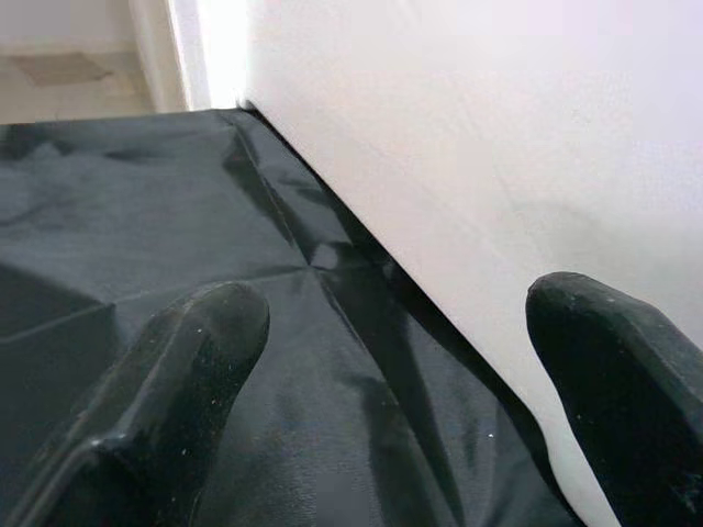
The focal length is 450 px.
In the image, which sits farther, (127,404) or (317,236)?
(317,236)

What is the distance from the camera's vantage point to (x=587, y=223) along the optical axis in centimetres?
15.4

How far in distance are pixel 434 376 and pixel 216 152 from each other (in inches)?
11.21

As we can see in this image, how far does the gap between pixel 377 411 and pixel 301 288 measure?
9.3 cm

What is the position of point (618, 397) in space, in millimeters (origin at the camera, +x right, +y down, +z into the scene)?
(41, 21, 69)

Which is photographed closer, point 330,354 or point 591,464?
point 591,464

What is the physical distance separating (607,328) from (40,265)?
0.292 m

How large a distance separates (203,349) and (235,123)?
1.360ft

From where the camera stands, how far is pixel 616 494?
71 mm

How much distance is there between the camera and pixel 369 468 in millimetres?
172

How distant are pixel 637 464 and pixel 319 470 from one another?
127 mm

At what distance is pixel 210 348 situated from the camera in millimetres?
72

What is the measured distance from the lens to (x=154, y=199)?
32.4 cm

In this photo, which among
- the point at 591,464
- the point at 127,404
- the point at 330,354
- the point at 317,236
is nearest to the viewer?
the point at 127,404

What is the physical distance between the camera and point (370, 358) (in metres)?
0.219

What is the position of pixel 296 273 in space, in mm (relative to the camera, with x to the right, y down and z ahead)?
(-35, 6, 271)

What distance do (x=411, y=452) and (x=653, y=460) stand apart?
12.8 cm

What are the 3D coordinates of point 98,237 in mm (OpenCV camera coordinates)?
(-164, -16, 285)

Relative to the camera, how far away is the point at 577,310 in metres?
0.082

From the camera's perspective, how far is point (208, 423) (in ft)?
0.231

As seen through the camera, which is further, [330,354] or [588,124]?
[330,354]

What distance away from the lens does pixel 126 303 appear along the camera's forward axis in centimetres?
24.2

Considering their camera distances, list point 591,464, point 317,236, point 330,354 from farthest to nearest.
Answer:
point 317,236
point 330,354
point 591,464
